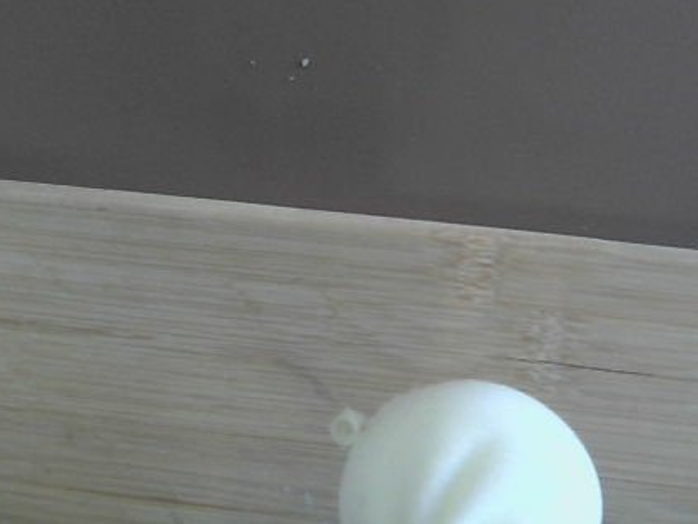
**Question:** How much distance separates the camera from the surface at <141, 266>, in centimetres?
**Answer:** I'd say 22.3 cm.

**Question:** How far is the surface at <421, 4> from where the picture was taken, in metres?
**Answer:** Estimated at 0.219 m.

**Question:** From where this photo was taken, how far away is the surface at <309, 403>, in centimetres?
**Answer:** Somewhere near 22.2 cm.

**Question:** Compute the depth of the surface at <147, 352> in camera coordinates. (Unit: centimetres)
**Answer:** That's 22.6 cm.

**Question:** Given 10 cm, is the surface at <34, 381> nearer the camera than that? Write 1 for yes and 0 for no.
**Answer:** 0

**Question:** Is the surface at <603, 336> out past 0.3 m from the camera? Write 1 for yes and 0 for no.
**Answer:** 0

